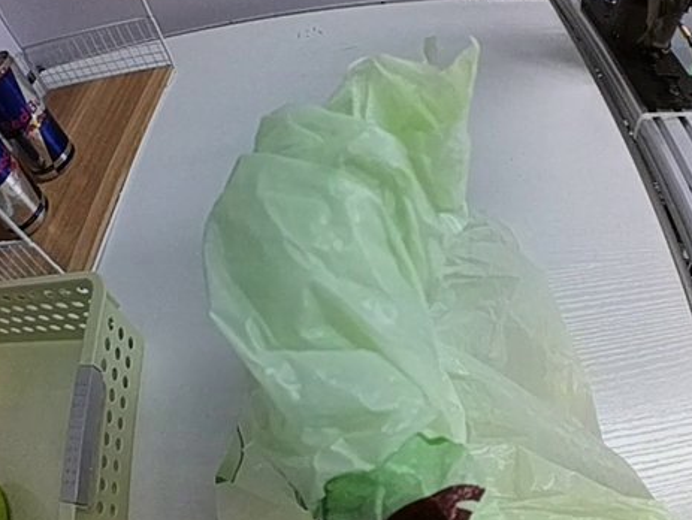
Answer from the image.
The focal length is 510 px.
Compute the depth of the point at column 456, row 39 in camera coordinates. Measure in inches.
approx. 20.0in
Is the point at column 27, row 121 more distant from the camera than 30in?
no
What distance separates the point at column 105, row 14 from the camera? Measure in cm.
approx. 58.7cm
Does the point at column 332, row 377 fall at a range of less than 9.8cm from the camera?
yes
